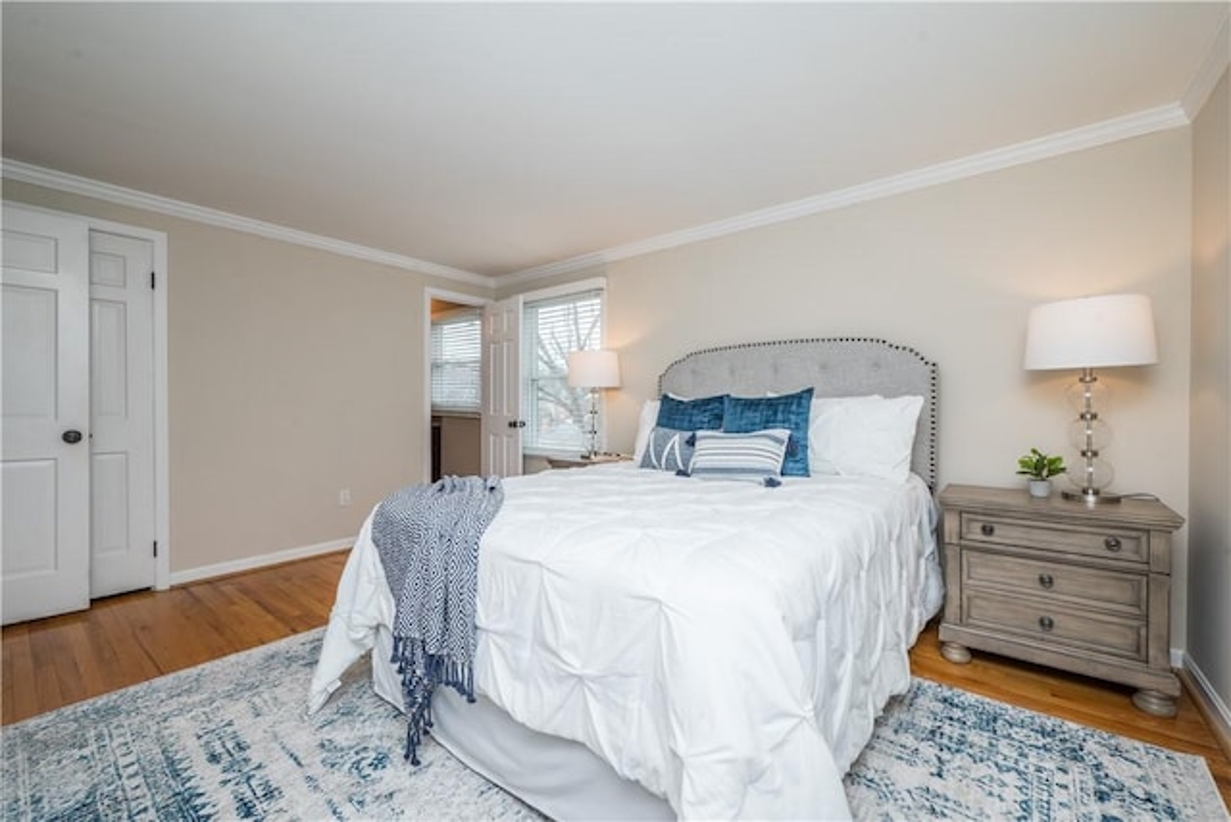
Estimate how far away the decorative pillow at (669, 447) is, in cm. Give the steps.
Edge pixels: (644, 446), (692, 453)
Real size: about 25.9 cm
Size in the image = sqrt((692 - 644)^2 + (453 - 446)^2) = 49 px
Focal length: about 550 px
Depth = focal length * real size / size in the image = 550 * 25.9 / 49 = 290.7 cm
